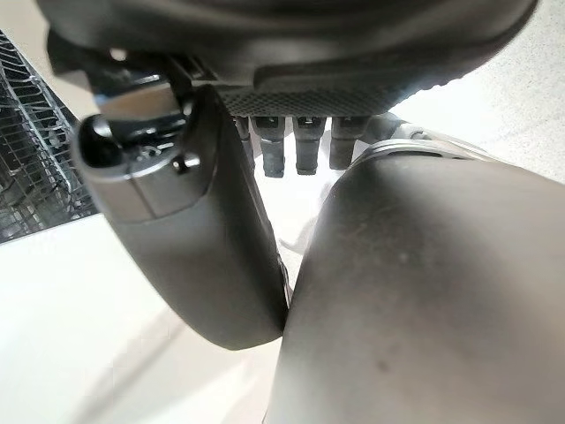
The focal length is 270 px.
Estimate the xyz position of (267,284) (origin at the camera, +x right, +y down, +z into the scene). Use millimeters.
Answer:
(-4, 17, 70)

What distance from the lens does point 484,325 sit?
1.82 inches

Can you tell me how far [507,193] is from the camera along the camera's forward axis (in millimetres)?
74

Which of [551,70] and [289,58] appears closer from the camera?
[289,58]

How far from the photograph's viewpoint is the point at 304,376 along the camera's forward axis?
6.1cm

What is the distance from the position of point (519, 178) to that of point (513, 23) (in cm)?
5.3

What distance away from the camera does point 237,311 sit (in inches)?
2.77

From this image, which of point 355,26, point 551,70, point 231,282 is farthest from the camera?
point 551,70

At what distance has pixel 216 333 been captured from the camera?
0.074 metres

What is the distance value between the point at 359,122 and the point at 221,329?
94 millimetres

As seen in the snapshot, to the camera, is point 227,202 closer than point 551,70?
Yes

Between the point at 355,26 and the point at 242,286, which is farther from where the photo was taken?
the point at 242,286

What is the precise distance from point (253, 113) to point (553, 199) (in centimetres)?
8.6

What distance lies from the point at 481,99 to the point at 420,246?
28.20 inches

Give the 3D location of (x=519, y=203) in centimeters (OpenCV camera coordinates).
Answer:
(6.3, -0.5, 7.0)

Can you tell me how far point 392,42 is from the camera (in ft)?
0.154

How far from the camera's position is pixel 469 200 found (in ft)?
0.246

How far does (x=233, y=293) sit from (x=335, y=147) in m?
0.100

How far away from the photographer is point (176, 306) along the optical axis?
67mm

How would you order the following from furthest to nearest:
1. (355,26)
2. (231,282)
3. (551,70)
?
(551,70)
(231,282)
(355,26)

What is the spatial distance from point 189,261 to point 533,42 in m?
0.842

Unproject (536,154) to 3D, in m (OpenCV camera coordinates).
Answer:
(0.578, -0.151, 0.598)

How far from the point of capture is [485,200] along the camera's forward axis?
0.073 meters
